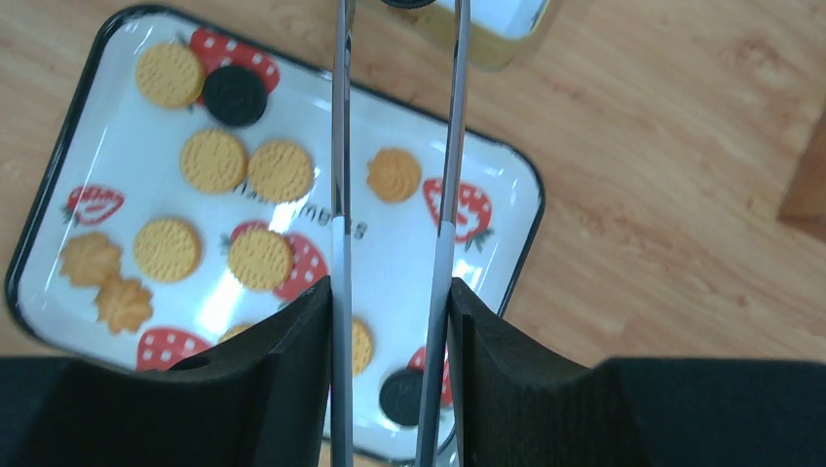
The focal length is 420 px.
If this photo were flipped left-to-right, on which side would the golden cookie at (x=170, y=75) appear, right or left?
right
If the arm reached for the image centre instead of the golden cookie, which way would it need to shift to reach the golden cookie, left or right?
left
